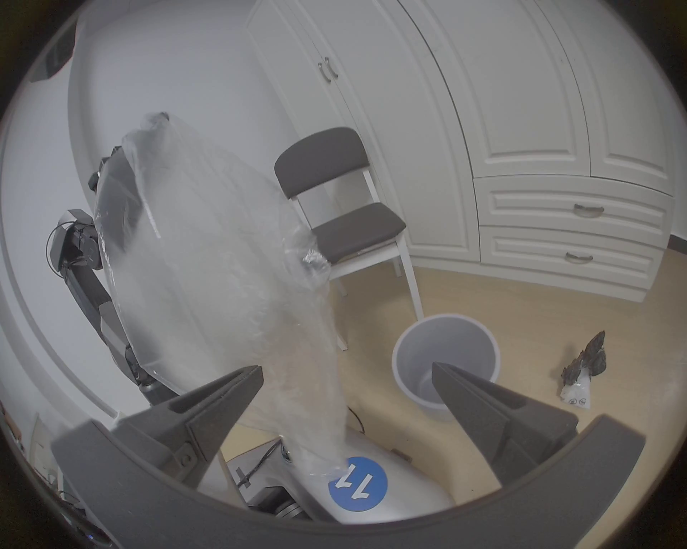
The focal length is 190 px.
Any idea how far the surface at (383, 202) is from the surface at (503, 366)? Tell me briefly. 81.9 cm
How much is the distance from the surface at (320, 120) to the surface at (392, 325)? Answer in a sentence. That's roughly 101.0 cm.
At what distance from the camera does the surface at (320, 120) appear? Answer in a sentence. It's 73.0 cm away.
